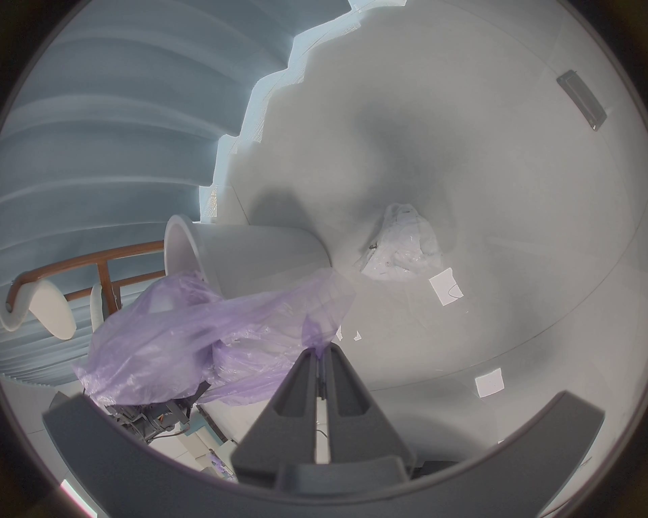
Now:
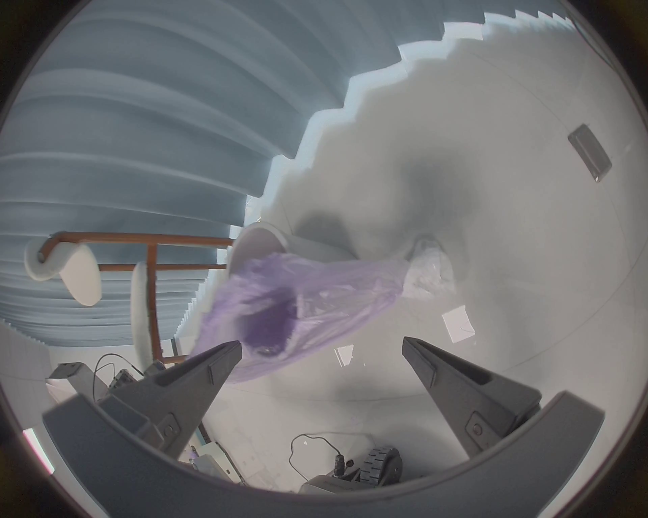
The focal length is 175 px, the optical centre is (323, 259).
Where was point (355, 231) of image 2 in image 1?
[314, 206]
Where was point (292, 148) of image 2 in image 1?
[235, 123]
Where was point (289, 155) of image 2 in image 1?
[232, 133]
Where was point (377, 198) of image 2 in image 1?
[334, 162]
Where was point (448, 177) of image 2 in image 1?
[418, 126]
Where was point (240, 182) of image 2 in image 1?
[183, 173]
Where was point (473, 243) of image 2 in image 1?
[458, 203]
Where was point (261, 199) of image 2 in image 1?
[211, 187]
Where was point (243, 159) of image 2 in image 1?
[183, 146]
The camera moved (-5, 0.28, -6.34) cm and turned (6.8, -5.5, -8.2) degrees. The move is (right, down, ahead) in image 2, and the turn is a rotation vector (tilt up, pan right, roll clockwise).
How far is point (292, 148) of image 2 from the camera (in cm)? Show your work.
In image 1: (235, 123)
Lens distortion: too large to triangulate
Depth by eye ≈ 48.4 cm
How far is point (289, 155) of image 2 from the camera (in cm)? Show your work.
In image 1: (232, 133)
Lens distortion: too large to triangulate
Depth by eye ≈ 49.7 cm
